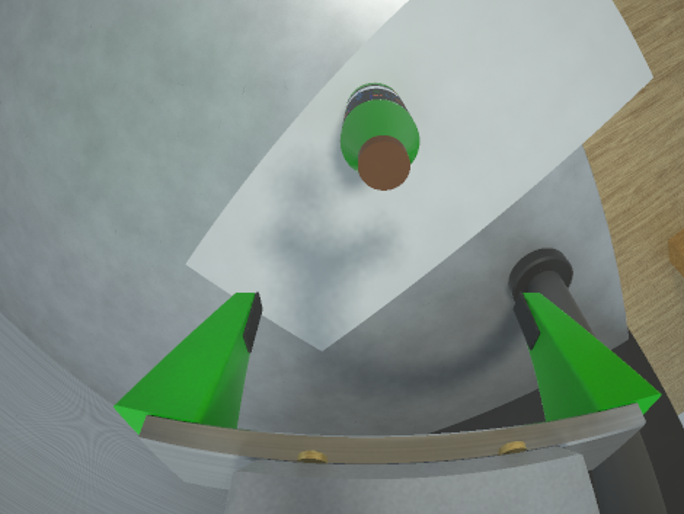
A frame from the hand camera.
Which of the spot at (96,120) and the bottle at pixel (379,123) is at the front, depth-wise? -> The bottle at pixel (379,123).
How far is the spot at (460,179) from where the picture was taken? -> 0.361 metres.
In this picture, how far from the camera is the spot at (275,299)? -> 0.471 metres.
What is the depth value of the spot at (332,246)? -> 0.418 metres.
